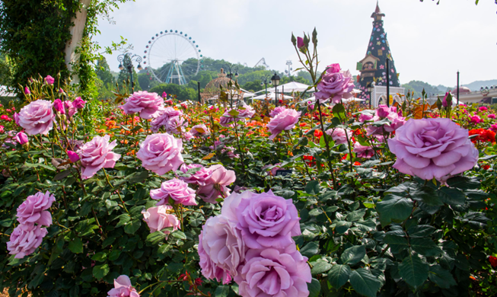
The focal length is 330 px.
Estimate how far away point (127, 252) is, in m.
0.713
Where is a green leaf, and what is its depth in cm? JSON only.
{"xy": [413, 270], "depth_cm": 41.6}
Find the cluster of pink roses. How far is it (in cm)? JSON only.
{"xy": [30, 225], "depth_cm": 67.8}
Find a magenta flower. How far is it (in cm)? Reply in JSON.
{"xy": [432, 148], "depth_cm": 40.9}
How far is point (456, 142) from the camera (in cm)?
40.4
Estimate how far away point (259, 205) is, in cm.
35.4
